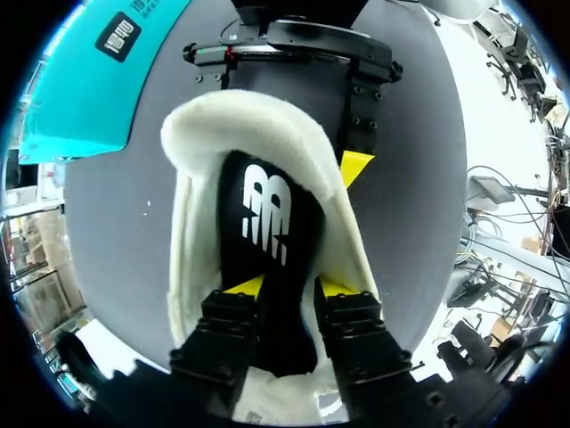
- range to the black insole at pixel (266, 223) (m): 0.107
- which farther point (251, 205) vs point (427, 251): point (427, 251)
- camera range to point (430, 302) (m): 0.159
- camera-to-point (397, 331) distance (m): 0.165
